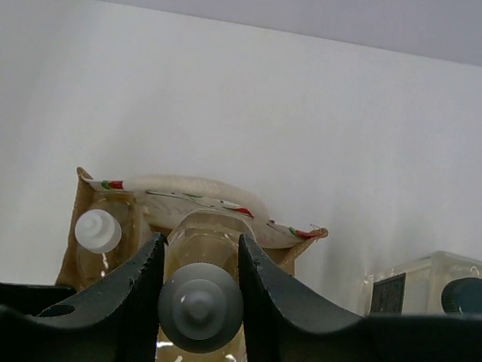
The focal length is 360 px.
Q: I'm curious how wide the dark grey cap at (201, 301) is. Roughly is fine.
A: 3 cm
Q: Depth to the dark grey cap at (201, 301), please.
[1] 23 cm [2] 11 cm [3] 2 cm [4] 5 cm
A: [2]
